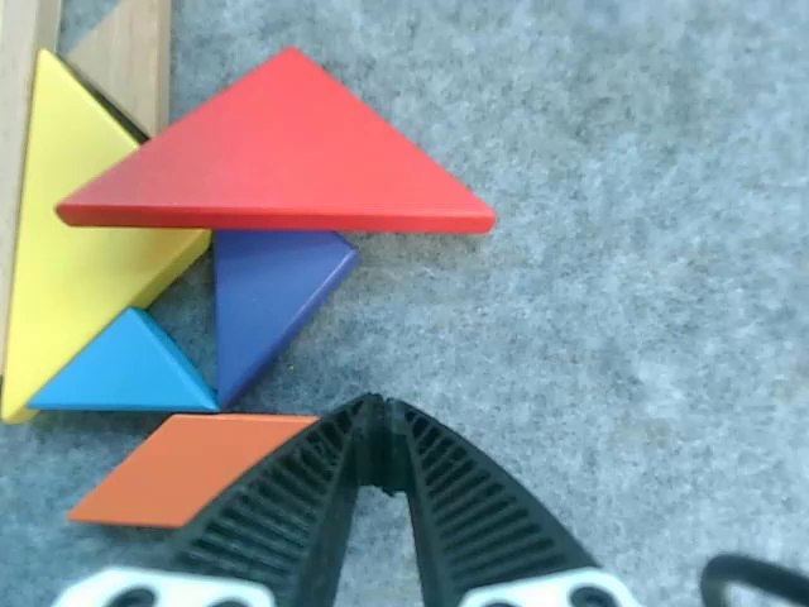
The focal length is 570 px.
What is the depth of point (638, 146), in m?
0.142
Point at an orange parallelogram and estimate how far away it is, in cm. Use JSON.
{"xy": [185, 467], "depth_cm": 12.7}
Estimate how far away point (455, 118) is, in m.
0.146
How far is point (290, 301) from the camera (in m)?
0.132
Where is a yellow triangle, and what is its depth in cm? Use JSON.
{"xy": [70, 240], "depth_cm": 13.9}
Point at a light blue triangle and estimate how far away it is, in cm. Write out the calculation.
Position in the image: (120, 373)
Endpoints: (122, 410), (124, 313)
Apparent size = √((124 - 122)² + (410 - 313)²) = 97 px
Actual size ≈ 2.3 cm
Depth = focal length × actual size / apparent size = 570 × 2.3 / 97 = 13.5 cm
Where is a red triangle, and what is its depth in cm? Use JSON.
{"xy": [286, 153], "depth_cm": 13.0}
